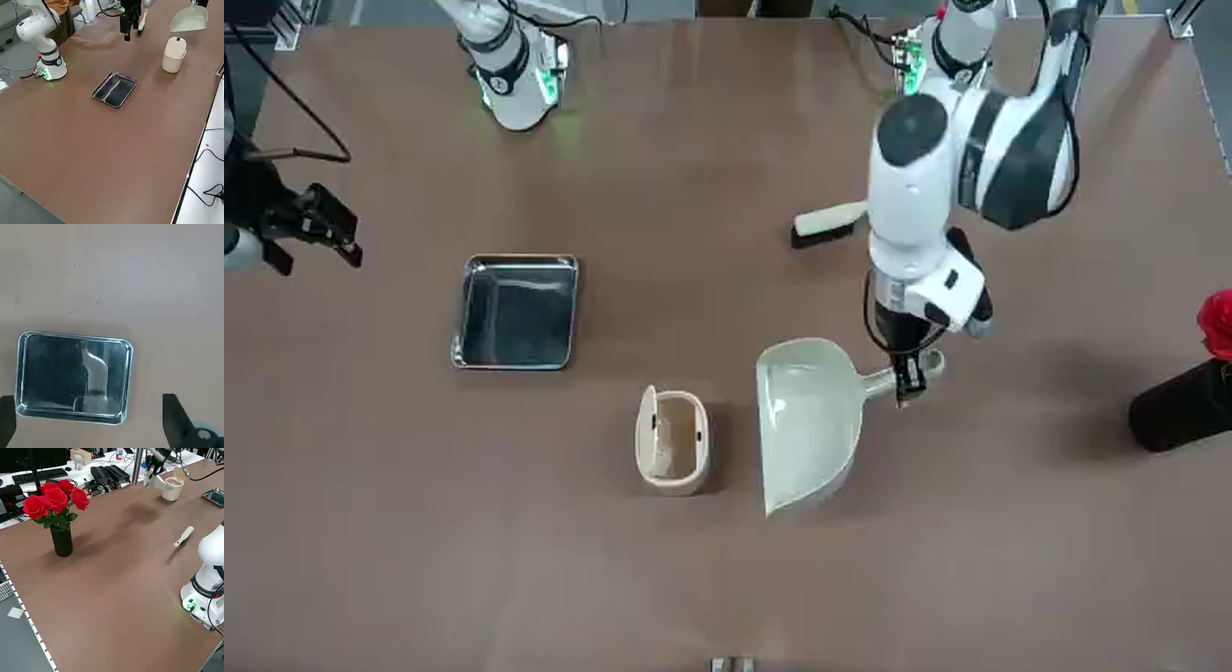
What is the Euclidean distance from the gripper fingertips to the tray near <75, 375> in cm? No need to be exact.
Answer: 45 cm from the fingertips.
